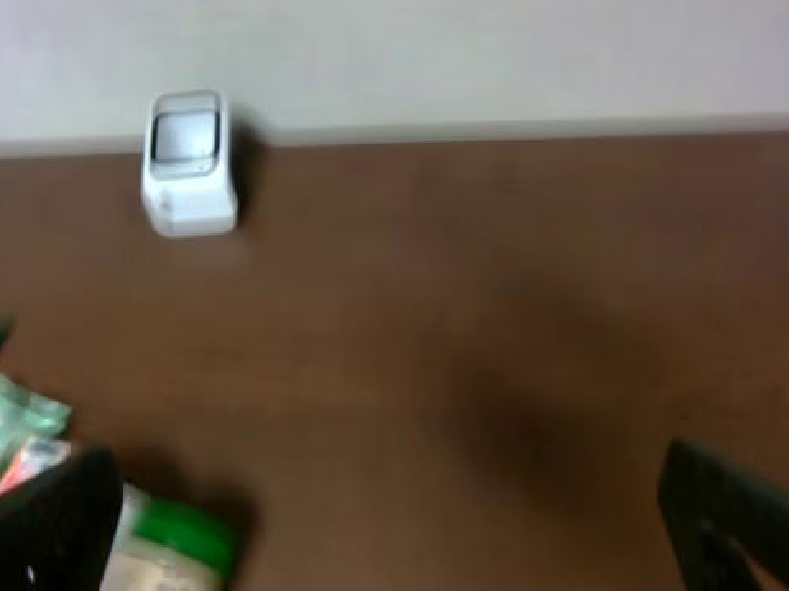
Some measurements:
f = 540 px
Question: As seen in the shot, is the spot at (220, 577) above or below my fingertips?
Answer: below

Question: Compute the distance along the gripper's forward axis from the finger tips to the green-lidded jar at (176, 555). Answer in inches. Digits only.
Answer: 5.9

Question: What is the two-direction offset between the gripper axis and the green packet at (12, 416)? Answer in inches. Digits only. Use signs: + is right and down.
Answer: -11.7, 7.6

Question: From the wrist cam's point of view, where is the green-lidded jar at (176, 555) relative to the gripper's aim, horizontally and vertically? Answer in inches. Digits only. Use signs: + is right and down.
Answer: -4.8, 8.0

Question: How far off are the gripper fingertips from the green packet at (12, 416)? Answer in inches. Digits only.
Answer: 17.5

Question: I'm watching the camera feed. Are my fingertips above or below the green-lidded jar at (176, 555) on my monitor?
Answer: above

